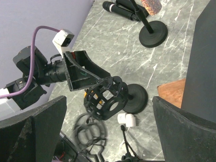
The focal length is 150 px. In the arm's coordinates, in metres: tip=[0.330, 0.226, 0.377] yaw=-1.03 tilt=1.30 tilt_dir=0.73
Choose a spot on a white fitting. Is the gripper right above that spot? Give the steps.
White fitting: at (127, 120)
Where the gripper would land: (178, 124)
Gap right in the picture ≈ -0.152 m
Gap up in the picture ≈ 0.018 m
Picture right, in the arm's axes = (cos(yaw), sin(yaw)) = (cos(-1.03), sin(-1.03)) = (0.515, -0.857)
Picture up, in the arm's axes = (-sin(yaw), cos(yaw)) = (0.857, 0.515)
Move = gap right × picture right + gap up × picture up = -0.152 × (0.515, -0.857) + 0.018 × (0.857, 0.515) = (-0.063, 0.140) m
Goal = tip + move = (0.330, 0.226) + (-0.063, 0.140) = (0.267, 0.366) m
Length of the move = √((-0.063)² + 0.140²) = 0.154 m
Lined up (within 0.02 m)? 0.154 ≥ 0.02, so no
